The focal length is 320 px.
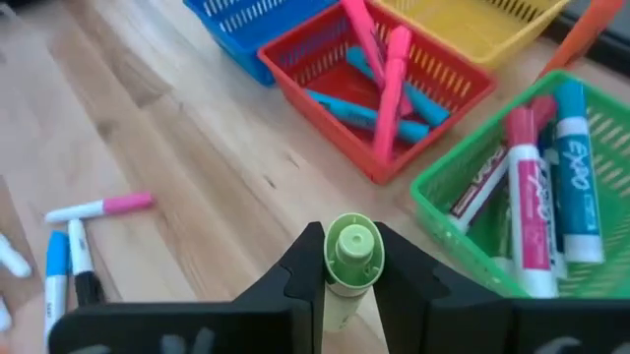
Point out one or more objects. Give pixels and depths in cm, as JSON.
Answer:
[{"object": "pink-capped white marker", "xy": [101, 207], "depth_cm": 25.5}, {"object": "light green marker", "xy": [345, 265], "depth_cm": 8.3}]

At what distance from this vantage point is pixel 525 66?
0.997 ft

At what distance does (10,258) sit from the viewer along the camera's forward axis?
242 millimetres

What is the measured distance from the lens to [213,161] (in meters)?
0.280

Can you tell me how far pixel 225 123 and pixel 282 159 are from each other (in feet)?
0.230

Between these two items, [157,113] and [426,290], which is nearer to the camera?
[426,290]

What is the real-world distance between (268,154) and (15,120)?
27.2 centimetres

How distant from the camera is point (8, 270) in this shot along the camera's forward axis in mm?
245

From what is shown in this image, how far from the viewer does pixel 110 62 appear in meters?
0.354

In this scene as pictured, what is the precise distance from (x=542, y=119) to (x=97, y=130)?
37.7 cm

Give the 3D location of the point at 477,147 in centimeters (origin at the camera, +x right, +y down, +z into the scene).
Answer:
(10.9, -2.1, 21.5)

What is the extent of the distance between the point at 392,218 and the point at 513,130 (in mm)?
100

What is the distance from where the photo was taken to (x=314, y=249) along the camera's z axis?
0.273 feet

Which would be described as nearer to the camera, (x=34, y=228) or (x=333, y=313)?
(x=333, y=313)

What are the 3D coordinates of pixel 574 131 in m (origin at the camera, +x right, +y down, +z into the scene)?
(0.168, -0.031, 0.205)

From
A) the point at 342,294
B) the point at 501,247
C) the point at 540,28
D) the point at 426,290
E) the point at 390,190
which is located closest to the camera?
the point at 426,290

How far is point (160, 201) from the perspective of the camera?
0.266m

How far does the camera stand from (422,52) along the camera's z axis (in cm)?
26.0
